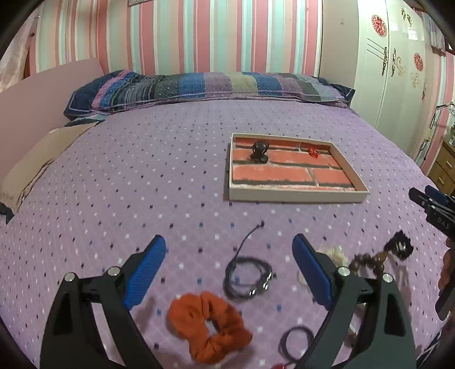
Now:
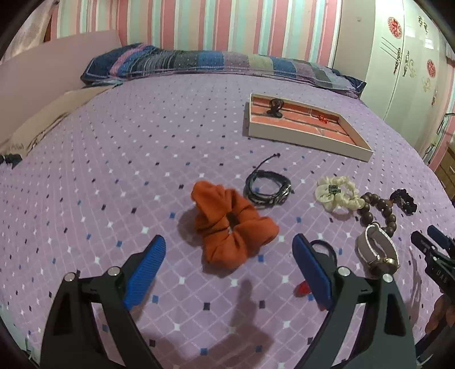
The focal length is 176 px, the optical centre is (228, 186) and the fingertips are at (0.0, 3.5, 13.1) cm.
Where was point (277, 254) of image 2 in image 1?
[255, 344]
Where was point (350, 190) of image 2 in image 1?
[339, 260]
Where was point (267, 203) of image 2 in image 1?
[247, 295]
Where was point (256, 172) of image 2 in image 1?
[236, 260]
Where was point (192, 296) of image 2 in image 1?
out of view
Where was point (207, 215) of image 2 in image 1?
[185, 334]
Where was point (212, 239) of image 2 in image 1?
[195, 343]
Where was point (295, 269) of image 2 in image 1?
[271, 353]
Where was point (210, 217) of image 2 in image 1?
[188, 334]
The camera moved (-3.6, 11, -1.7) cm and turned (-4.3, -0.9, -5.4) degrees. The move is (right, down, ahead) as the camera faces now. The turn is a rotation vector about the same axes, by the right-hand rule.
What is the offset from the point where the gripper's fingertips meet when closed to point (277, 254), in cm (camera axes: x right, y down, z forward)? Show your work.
Same point in image 1: (255, 344)
Lens distortion: too large to triangulate
Estimated depth ~ 17.8 cm
Right of the camera ~ 5.4 cm
Down from the camera ~ 7.6 cm
From the fingertips = (right, down, depth) - fingertips = (5.4, 7.6, 17.8) - (0.0, 3.5, 13.1) = (5.4, 4.1, 4.7) cm
Between the fingers? no
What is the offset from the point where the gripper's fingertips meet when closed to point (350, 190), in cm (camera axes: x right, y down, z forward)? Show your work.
Same point in image 1: (339, 260)
Lens distortion: too large to triangulate
Estimated depth ~ 23.6 cm
Right of the camera ~ 20.0 cm
Down from the camera ~ 0.6 cm
From the fingertips = (right, down, depth) - fingertips = (20.0, 0.6, 23.6) - (0.0, 3.5, 13.1) = (20.0, -2.9, 10.5) cm
Between the fingers? no
